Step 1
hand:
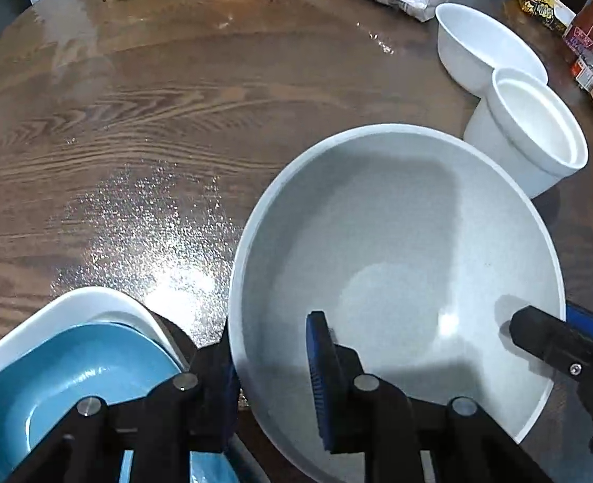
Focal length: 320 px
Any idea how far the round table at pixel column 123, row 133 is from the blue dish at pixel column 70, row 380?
0.157 metres
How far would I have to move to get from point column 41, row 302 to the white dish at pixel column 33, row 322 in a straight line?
0.042 metres
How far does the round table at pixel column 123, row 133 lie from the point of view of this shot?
0.186 metres
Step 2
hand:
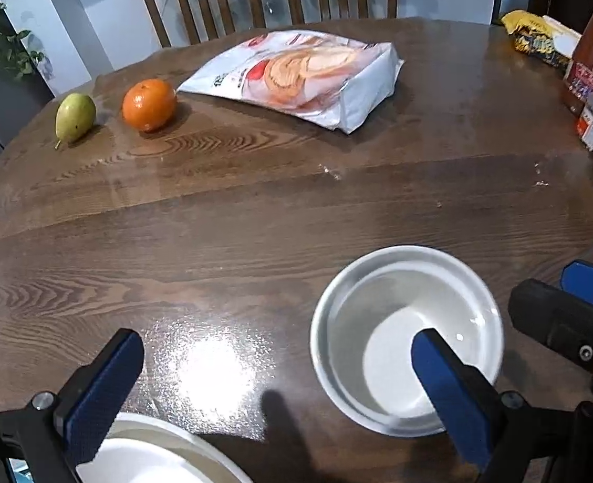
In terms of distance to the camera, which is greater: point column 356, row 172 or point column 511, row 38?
point column 511, row 38
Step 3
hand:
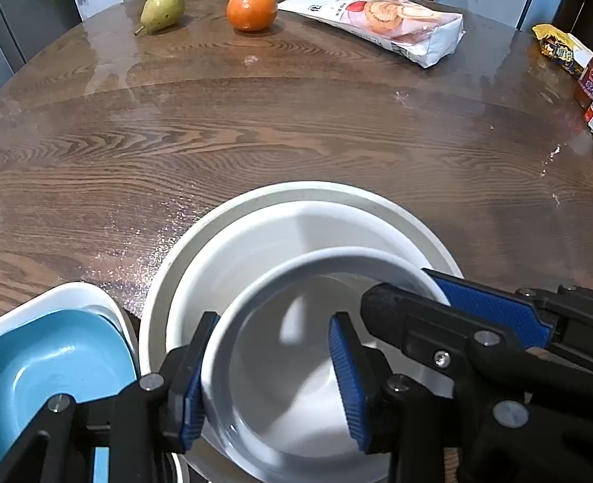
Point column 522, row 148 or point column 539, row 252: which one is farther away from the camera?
point column 522, row 148
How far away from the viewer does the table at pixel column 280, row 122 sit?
0.253 metres
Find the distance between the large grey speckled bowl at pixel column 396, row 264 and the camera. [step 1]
0.156 metres
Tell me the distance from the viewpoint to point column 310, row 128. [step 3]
0.251 metres
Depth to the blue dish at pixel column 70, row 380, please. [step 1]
0.115 metres
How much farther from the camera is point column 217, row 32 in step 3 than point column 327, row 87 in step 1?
0.118 metres
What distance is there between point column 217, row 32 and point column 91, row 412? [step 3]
0.411 metres
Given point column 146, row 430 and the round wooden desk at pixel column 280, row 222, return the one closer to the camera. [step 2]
point column 146, row 430
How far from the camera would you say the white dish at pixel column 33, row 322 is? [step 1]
0.107 metres
